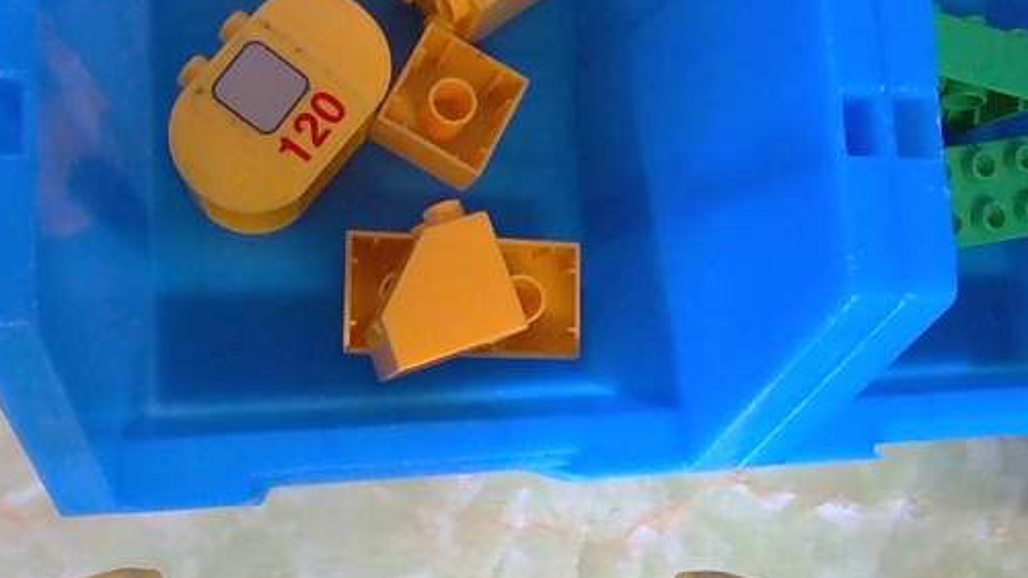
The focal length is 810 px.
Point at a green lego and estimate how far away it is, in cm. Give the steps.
Location: (994, 175)
Edge pixels: (992, 143), (1006, 239)
Size in the image = sqrt((1006 - 992)^2 + (239 - 143)^2) = 97 px
True size ≈ 3.0 cm
Distance from the camera = focal length * true size / size in the image = 810 * 3.0 / 97 = 25.1 cm
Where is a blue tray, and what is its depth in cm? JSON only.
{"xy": [724, 128], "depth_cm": 17.1}
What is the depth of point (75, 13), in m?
0.142
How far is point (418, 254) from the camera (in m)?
0.181
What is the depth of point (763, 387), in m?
0.161
